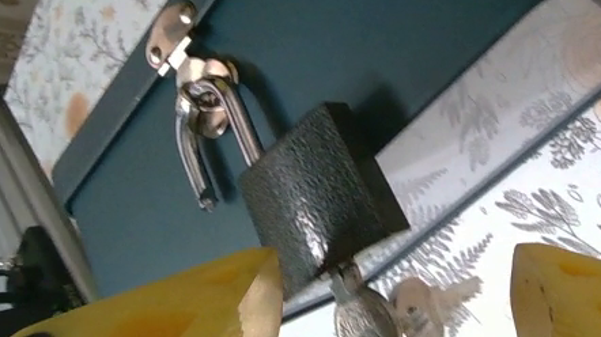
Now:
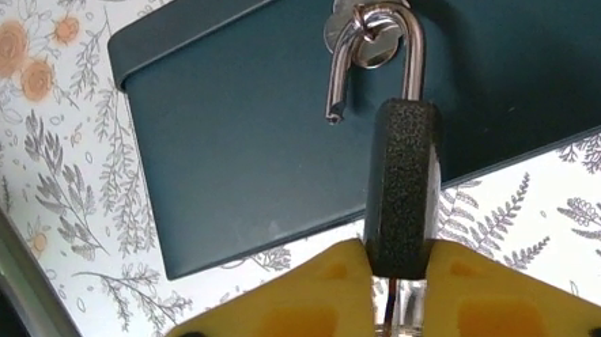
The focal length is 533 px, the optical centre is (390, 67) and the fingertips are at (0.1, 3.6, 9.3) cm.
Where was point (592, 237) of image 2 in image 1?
[531, 229]
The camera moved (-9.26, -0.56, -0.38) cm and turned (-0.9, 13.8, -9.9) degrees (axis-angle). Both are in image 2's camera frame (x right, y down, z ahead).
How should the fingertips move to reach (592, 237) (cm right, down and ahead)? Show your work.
Match in image 1: (531, 229)
Lens distortion: small
Without the rotation = (531, 229) rotated by (0.9, -13.8, 9.9) degrees = (372, 226)
Disparity in x = 372 - 592 = -220 px
Pixels from centre = 372 - 390 = -18 px
Depth = (focal length * move right - pixels from centre * move ahead) / disparity = (533 * (-9.26) - (-18) * (-0.38)) / (-220) = (-4935.58 - 6.84) / (-220) = -4942.42 / (-220) = 22.5 cm
Right of the camera = (x - centre x) * depth / focal length = (592 - 390) * 22.5 / 533 = 8.5 cm
Down from the camera = (y - centre y) * depth / focal length = (237 - 67) * 22.5 / 533 = 7.2 cm
Offset = (right, down, depth) - fingertips = (8.5, 7.2, 22.5) - (0.1, 3.6, 9.3) = (8.4, 3.6, 13.2) cm
Between the fingers? no
